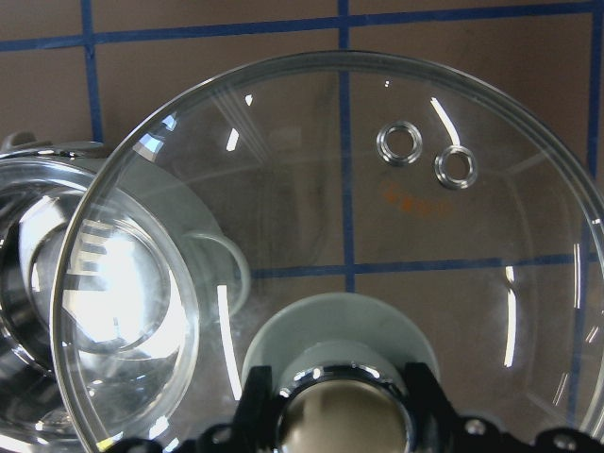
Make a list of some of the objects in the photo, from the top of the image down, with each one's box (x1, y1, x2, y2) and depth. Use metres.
1. metal ring: [377, 121, 422, 166], 0.220 m
2. metal ring: [434, 145, 478, 190], 0.226 m

